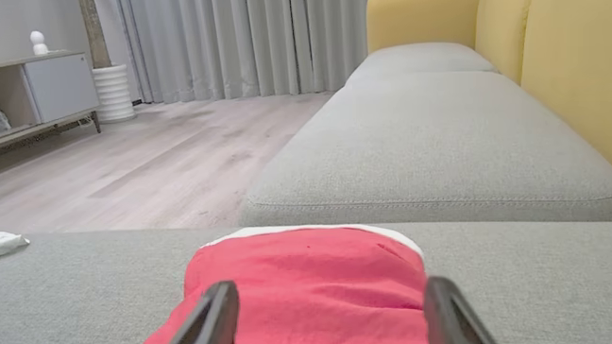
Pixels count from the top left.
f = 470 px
(1) Need the closer of the spot at (128, 247) and the spot at (279, 184) to the camera. Tell me briefly.
Solution: That would be the spot at (128, 247).
(2) Need the closer of the spot at (314, 303) and the spot at (404, 68) to the camera. Tell me briefly.
Solution: That would be the spot at (314, 303).
(3) Need the closer of the spot at (424, 130) and the spot at (106, 182) to the camera. Tell me briefly.
Solution: That would be the spot at (424, 130).
(4) Give me the depth of the spot at (343, 110). Answer in cm. Tell me briefly.
Solution: 108 cm from the camera.
(5) what is distance between the spot at (314, 303) and the spot at (343, 110)
Answer in cm. Tell me briefly.
Solution: It's about 88 cm.
